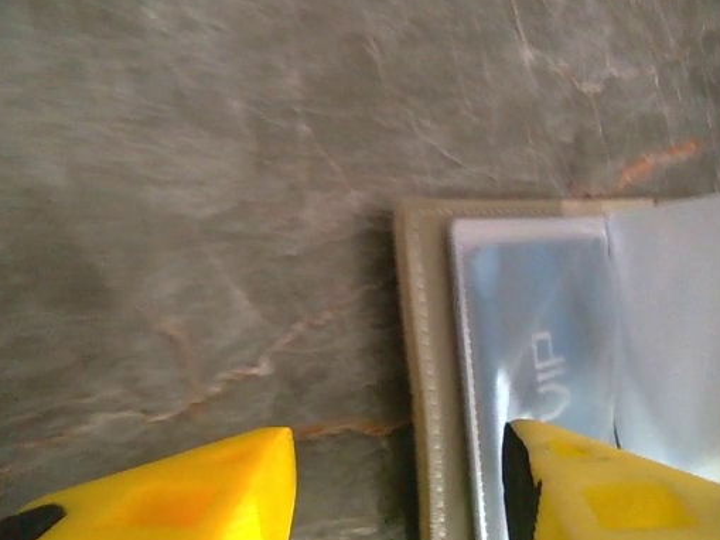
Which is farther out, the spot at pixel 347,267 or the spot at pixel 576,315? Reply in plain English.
Depth comparison of the spot at pixel 347,267 and the spot at pixel 576,315: the farther is the spot at pixel 576,315.
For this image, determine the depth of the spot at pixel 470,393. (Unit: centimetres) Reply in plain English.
Seen from the camera, the spot at pixel 470,393 lies at a depth of 11.5 cm.
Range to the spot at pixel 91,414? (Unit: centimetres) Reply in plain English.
The depth of the spot at pixel 91,414 is 9.1 cm.
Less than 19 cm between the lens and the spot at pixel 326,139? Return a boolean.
true
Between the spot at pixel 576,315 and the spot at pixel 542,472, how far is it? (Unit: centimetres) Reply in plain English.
Taking depth into account, the spot at pixel 542,472 and the spot at pixel 576,315 are 7.3 cm apart.
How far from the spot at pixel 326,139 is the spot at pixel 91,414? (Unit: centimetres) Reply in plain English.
The distance separating the spot at pixel 91,414 and the spot at pixel 326,139 is roughly 6.6 cm.
